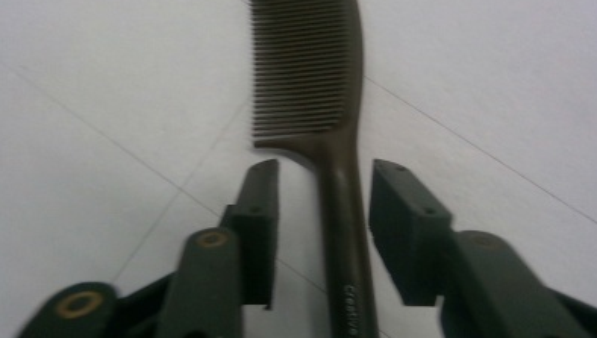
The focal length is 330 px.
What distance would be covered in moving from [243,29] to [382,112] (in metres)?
0.078

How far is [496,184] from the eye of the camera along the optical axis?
0.150 m

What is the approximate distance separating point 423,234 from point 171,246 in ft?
0.366

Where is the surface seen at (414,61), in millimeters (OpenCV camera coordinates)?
(56, -52, 158)

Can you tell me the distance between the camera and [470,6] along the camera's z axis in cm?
16.3

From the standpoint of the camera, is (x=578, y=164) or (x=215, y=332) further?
(x=578, y=164)

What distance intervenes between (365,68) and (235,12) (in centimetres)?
7.0

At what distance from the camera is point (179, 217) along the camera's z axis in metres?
0.146

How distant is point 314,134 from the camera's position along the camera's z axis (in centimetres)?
14.4

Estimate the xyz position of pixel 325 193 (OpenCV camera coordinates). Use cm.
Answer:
(1.1, 1.0, 13.7)

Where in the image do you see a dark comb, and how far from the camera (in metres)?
(318, 87), 0.150 metres

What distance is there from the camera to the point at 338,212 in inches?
5.27

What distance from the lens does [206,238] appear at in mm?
71

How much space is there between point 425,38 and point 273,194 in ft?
0.396

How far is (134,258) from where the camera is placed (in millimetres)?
143

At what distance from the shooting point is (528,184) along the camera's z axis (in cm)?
15.0

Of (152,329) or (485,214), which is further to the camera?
(485,214)

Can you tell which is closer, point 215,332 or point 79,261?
point 215,332
